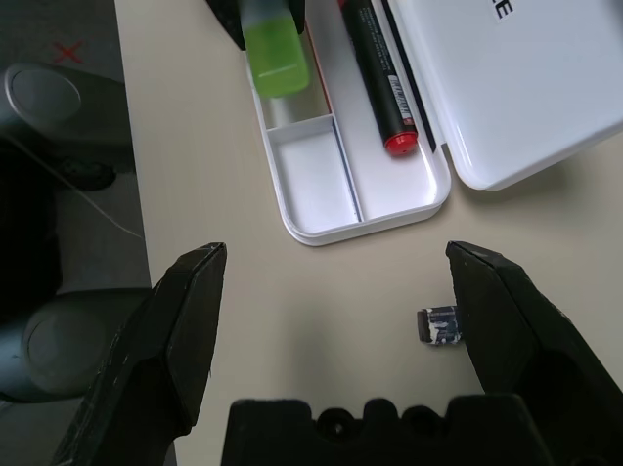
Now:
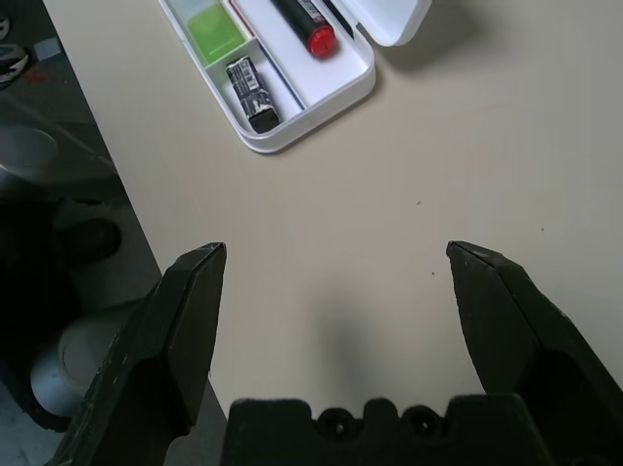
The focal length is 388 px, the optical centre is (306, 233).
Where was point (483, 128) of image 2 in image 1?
hidden
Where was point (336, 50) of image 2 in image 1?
[413, 154]
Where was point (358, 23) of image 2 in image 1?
[444, 144]
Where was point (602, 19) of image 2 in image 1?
out of view
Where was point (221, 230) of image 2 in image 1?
[234, 316]
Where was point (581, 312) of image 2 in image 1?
out of view
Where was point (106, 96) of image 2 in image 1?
[150, 113]
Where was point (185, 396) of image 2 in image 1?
on the gripper
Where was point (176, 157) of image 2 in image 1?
[208, 215]
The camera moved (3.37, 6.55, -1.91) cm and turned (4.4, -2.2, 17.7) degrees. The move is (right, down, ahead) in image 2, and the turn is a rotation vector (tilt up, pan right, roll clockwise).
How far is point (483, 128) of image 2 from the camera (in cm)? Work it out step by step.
Match in image 1: hidden, so can't triangulate
Estimated depth ≈ 19.8 cm
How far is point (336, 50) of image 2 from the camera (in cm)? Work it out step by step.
Match in image 1: (413, 154)
Lens distortion: small
Without the rotation = (413, 154) rotated by (-4.4, 2.2, -17.7) degrees = (403, 153)
Parallax in y = 153 − 50 = 103 px
Pixels from centre = 153 − 233 = -80 px
Depth = (focal length × move down − pixels from centre × move ahead) ÷ parallax = (388 × 6.55 − (-80) × (-1.91)) ÷ 103 = (2541.4 − 152.8) ÷ 103 = 2388.6 ÷ 103 = 23.2 cm
